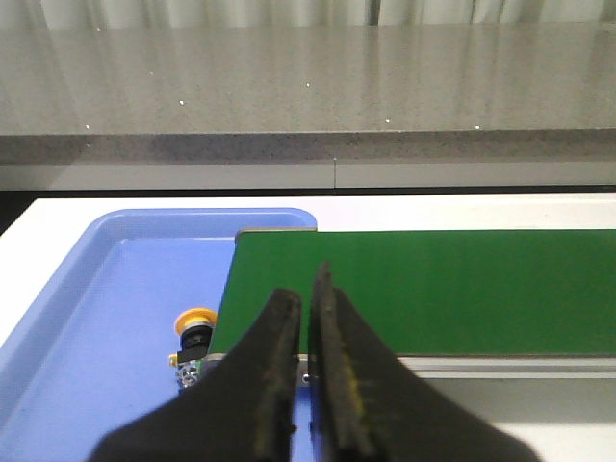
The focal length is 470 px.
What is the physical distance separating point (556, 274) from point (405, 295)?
0.423ft

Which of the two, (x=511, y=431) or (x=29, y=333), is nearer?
(x=511, y=431)

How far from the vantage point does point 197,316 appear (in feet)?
1.367

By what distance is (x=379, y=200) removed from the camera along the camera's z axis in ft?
2.082

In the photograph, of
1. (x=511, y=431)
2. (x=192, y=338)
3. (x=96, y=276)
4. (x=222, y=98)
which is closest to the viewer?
(x=511, y=431)

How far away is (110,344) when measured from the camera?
17.03 inches

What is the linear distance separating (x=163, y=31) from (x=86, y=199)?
0.610 m

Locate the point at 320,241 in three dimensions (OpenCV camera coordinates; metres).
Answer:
(0.012, 0.030, 0.447)

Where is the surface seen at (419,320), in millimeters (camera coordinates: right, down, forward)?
(84, 84, 358)

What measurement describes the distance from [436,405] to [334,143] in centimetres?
55.1

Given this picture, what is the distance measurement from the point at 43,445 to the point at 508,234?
0.422 metres

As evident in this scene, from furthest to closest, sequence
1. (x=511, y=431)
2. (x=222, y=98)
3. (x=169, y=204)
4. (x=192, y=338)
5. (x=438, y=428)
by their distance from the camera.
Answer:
(x=222, y=98) > (x=169, y=204) > (x=192, y=338) > (x=511, y=431) > (x=438, y=428)

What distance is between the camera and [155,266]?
1.726ft

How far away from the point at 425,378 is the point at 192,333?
7.59 inches

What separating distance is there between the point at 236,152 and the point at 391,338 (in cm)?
35.8

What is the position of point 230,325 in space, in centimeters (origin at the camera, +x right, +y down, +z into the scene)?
(-5.9, 8.8, 35.9)

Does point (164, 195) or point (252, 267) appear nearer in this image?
point (252, 267)

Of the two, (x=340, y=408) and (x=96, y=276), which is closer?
(x=340, y=408)

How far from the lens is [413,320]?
35.9 cm

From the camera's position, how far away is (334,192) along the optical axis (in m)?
0.656

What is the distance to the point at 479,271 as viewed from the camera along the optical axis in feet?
1.319

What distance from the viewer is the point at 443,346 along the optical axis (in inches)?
13.20

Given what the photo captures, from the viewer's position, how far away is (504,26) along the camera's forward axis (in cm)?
105.1
